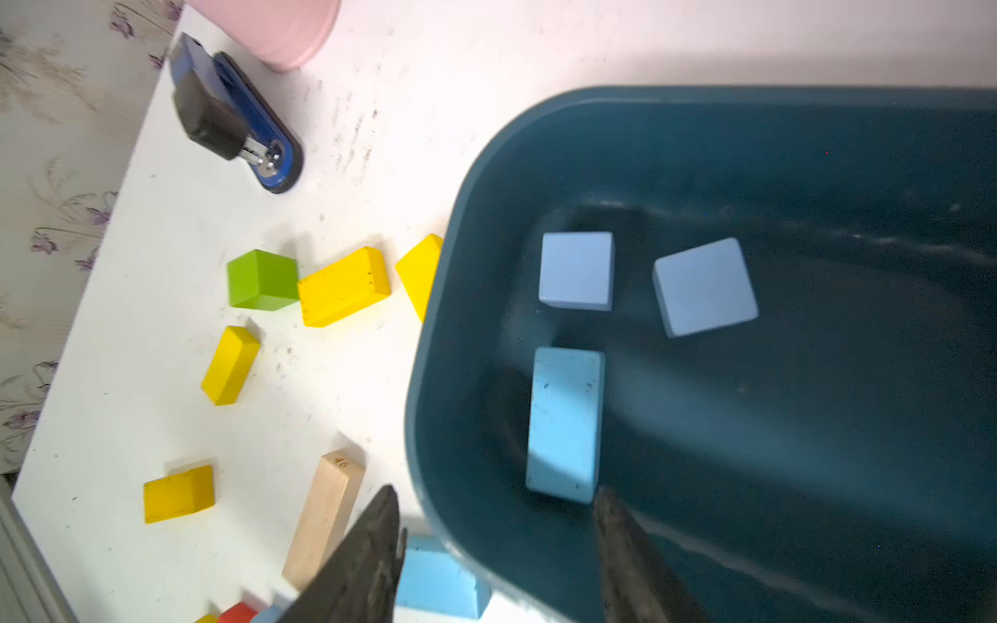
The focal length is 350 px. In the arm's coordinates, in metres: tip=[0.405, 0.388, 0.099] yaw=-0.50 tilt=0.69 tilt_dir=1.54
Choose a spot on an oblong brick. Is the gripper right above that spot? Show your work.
Oblong brick: at (566, 424)
Spot straight below the gripper: (549, 456)
Offset right in the image ≈ 0.007 m
Offset up in the image ≈ 0.013 m
Image right, in the arm's axes = (cos(yaw), sin(yaw)) = (cos(-0.50), sin(-0.50)) = (0.878, -0.479)
Image up, in the arm's axes = (-sin(yaw), cos(yaw)) = (0.479, 0.878)
Move = offset right · image right + offset up · image up = 0.007 · (0.878, -0.479) + 0.013 · (0.479, 0.878) = (0.012, 0.008) m
New position = tip + move = (0.405, 0.388) + (0.012, 0.008) = (0.417, 0.396) m
Length of the move = √(0.012² + 0.008²) = 0.014 m
Lined up (within 0.02 m)? 0.014 < 0.02, so yes
